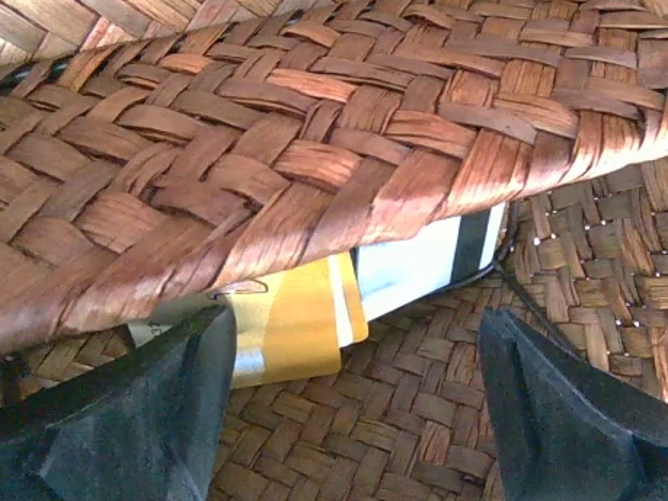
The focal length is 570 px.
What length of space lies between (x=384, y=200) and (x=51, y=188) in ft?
0.179

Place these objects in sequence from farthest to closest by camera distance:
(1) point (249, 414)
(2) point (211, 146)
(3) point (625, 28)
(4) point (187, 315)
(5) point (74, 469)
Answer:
(1) point (249, 414) → (4) point (187, 315) → (3) point (625, 28) → (2) point (211, 146) → (5) point (74, 469)

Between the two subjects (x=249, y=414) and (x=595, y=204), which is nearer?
(x=595, y=204)

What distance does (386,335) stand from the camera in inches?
8.19

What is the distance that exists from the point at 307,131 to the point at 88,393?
0.179ft

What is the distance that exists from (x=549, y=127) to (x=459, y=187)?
0.073 feet

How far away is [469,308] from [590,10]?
11.4cm

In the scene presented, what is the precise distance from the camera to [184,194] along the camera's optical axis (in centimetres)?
8.9

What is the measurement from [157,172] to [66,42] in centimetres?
6.3

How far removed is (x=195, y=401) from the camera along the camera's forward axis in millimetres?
120

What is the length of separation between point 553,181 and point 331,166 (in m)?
0.034

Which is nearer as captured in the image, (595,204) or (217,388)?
(217,388)

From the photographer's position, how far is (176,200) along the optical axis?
0.287 feet

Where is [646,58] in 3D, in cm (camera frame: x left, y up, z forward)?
(-6.1, 3.8, 10.6)

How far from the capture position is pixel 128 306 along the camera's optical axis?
7.5 centimetres

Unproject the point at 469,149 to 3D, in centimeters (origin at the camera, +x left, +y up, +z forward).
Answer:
(-2.1, 1.6, 8.7)

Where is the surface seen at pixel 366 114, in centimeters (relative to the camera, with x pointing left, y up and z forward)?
(-0.6, 2.4, 10.1)

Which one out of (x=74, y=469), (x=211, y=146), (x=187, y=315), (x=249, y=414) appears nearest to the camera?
(x=74, y=469)

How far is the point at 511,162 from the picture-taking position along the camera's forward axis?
83 millimetres

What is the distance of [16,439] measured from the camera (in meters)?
0.067

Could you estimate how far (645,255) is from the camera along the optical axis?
146 millimetres

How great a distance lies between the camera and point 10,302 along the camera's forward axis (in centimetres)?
7.5

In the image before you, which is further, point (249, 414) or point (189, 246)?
point (249, 414)
